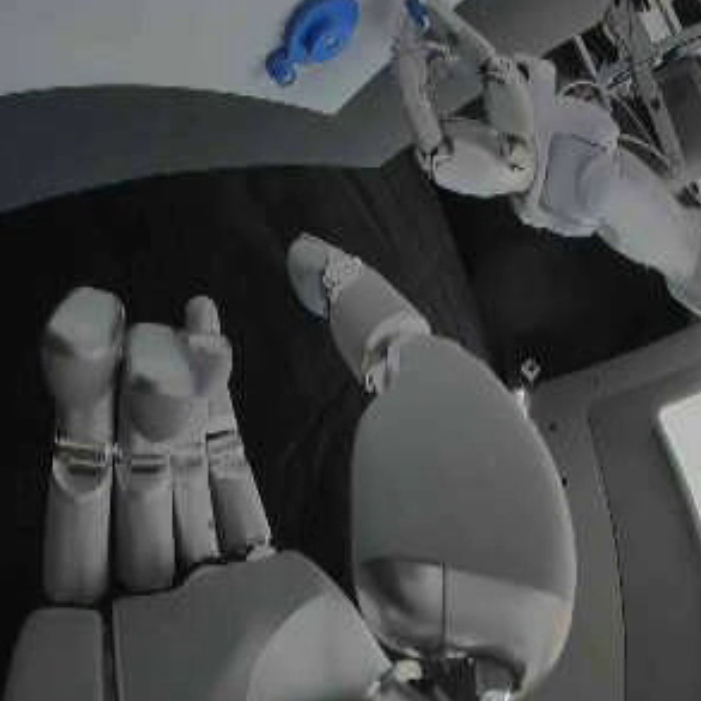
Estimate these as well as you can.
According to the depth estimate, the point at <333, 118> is 38.2 cm from the camera.
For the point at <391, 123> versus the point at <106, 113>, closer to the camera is the point at <106, 113>.
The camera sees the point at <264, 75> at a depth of 22.2 cm.
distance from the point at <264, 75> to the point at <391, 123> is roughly 35.5 cm
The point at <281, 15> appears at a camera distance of 17.3 cm.
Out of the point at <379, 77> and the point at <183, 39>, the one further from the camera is the point at <379, 77>.
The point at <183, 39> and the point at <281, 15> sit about 7.1 cm from each other.
